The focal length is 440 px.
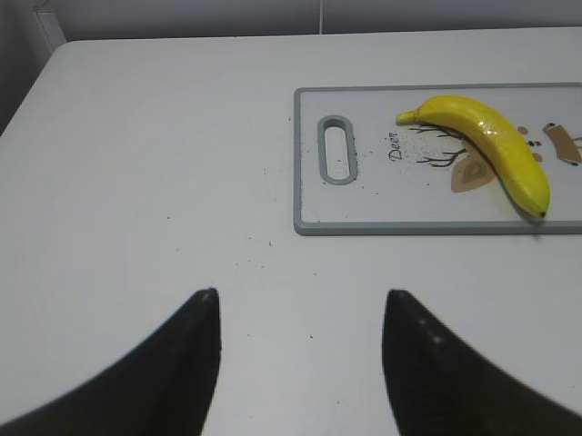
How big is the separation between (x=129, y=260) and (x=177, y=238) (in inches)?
1.80

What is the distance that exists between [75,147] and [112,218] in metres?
0.12

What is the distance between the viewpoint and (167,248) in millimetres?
411

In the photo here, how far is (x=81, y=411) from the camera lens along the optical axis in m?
0.07

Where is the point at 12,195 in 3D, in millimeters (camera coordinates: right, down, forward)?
(-286, -9, 459)

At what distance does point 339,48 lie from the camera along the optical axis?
622 millimetres

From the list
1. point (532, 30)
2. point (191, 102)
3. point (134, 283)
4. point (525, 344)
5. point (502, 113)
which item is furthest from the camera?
point (532, 30)

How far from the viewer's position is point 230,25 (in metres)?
0.67

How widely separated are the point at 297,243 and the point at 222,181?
0.368 ft

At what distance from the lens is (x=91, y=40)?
656 mm

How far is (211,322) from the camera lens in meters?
0.11

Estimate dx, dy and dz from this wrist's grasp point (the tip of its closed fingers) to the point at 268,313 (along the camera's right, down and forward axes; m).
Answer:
(-0.023, 0.057, 0.246)

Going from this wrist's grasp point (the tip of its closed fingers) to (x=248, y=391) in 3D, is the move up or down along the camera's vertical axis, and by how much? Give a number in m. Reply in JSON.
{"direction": "down", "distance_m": 0.104}

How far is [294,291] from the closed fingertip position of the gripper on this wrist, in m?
0.26

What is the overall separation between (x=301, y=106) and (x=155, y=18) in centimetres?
29.7

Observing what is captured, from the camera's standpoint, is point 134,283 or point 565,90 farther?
point 565,90

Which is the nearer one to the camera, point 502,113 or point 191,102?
point 502,113

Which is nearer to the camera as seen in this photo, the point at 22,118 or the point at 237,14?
the point at 22,118

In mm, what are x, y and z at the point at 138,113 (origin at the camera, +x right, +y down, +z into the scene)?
(-187, -111, 541)

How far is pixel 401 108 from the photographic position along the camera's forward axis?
52.7 cm

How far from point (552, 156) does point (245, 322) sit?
0.36 m

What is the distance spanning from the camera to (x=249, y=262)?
15.69 inches

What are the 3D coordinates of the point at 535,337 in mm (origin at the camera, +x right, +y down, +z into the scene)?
(187, 103, 349)

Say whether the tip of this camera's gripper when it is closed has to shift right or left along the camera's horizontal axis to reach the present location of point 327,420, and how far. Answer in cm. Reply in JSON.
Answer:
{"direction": "right", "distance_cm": 2.2}

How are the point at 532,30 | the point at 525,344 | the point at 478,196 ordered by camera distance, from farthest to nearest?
the point at 532,30
the point at 478,196
the point at 525,344

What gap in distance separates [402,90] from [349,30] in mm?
182

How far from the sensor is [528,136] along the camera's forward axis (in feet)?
1.60
